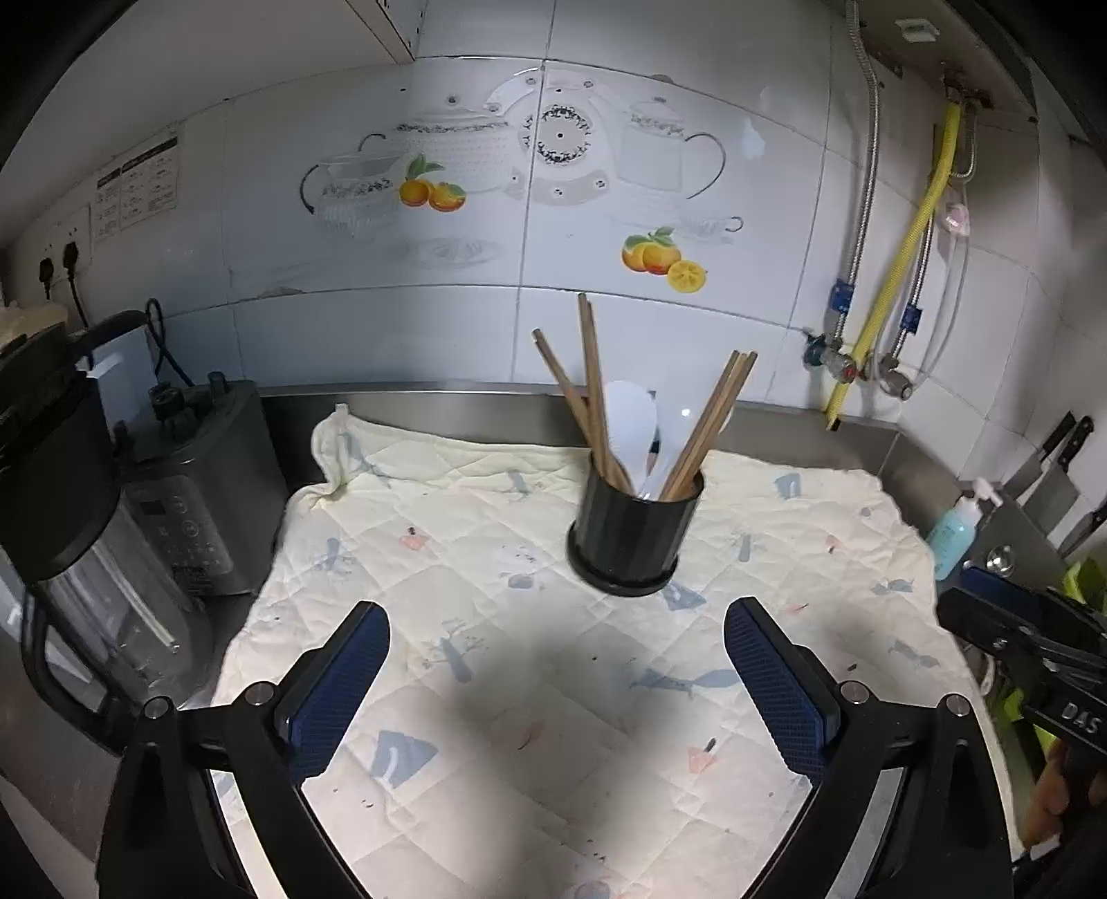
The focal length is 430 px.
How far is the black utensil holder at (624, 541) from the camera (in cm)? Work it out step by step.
Real size ≈ 9.5 cm
Edge pixels: (577, 511), (682, 541)
Size in pixels = √((682 - 577)² + (541 - 511)²) = 109 px
Distance = focal length × real size / size in pixels = 430 × 9.5 / 109 = 37.5 cm
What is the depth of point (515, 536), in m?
0.426
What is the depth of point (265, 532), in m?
0.341
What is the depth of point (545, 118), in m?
0.294
